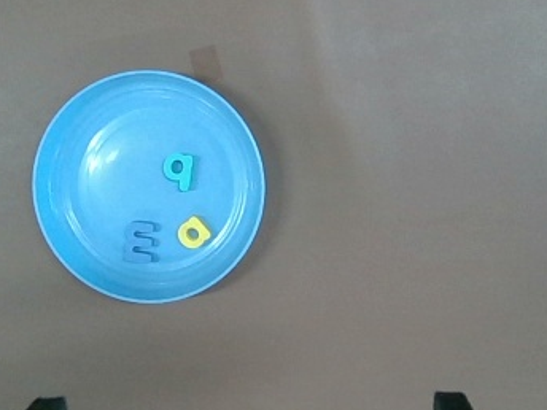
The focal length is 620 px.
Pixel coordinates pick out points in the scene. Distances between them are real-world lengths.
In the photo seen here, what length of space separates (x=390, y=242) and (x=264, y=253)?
111mm

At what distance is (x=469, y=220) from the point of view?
1.765 feet

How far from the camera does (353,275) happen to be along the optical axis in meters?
0.55

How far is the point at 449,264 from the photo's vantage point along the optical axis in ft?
1.78

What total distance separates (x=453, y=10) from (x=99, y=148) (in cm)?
33.1

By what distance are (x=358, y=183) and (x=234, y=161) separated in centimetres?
11.0

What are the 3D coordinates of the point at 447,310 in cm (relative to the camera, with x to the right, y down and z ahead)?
(15.5, 9.3, 54.7)

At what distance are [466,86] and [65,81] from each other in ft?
1.16

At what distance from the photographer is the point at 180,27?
53.6cm

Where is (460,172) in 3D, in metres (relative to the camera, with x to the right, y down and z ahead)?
(0.164, -0.029, 0.534)

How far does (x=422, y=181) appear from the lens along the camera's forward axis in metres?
0.54

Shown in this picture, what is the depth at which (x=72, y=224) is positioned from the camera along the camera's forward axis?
546mm

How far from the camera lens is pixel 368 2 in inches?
20.63

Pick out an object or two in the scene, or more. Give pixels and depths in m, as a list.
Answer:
- blue plate [88, 181]: 0.545 m

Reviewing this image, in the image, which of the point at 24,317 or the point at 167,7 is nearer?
the point at 167,7

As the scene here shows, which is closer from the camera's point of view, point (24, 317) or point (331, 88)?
point (331, 88)

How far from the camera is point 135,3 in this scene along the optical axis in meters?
0.54
